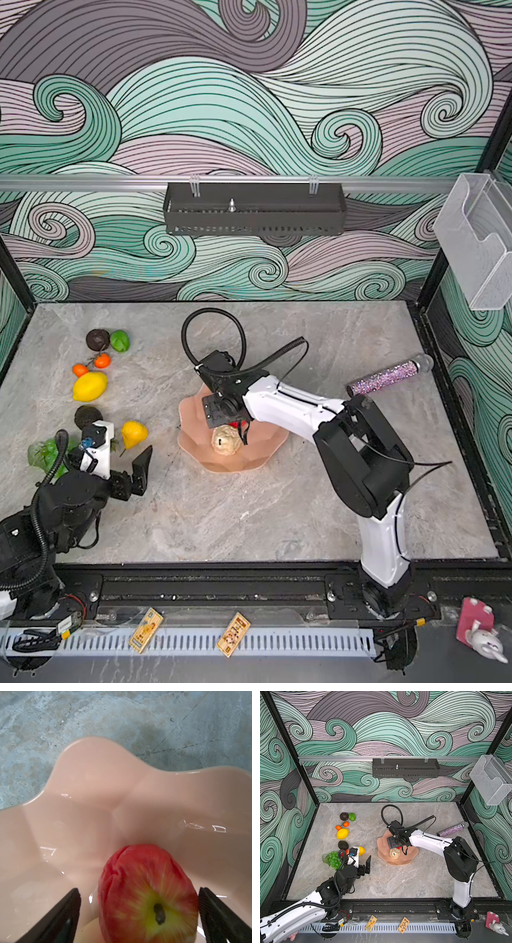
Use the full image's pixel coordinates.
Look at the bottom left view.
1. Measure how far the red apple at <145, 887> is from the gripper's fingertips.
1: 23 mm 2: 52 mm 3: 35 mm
1: 23 mm
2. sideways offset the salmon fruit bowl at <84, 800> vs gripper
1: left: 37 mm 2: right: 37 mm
1: left: 37 mm
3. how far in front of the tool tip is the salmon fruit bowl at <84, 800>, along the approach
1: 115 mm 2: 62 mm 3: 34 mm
3: 34 mm
